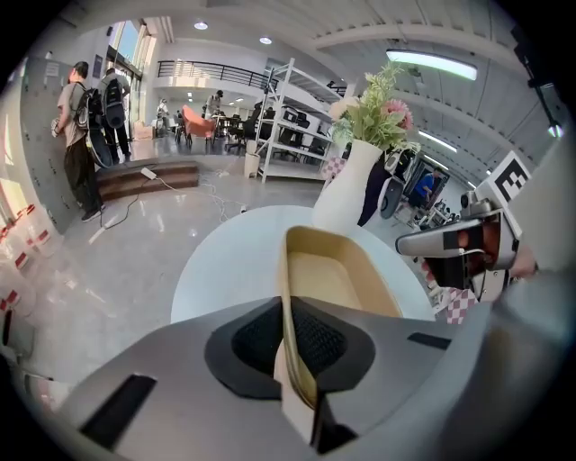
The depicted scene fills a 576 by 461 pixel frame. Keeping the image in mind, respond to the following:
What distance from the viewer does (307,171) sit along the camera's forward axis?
2866 millimetres

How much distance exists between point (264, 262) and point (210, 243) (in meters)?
0.095

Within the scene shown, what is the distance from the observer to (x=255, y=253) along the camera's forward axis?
8.55 inches

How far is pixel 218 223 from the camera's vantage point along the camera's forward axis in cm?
120.5

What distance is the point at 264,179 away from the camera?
2.193 metres

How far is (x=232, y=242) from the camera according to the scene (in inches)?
8.73

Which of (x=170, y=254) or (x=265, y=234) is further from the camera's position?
(x=170, y=254)

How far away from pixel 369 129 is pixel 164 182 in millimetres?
2088

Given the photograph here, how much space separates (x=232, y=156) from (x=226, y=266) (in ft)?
8.409

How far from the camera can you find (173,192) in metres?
1.375

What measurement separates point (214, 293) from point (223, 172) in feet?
8.265

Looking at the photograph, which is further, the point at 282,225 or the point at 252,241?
the point at 282,225

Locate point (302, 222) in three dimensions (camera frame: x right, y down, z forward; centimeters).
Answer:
(4.5, -2.3, 32.1)

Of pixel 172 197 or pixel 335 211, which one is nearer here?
pixel 335 211

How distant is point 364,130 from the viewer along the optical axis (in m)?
0.167

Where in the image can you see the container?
[337, 275]

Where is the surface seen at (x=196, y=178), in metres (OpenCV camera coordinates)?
(-1.185, -0.731, 1.584)

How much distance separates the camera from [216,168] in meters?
2.118
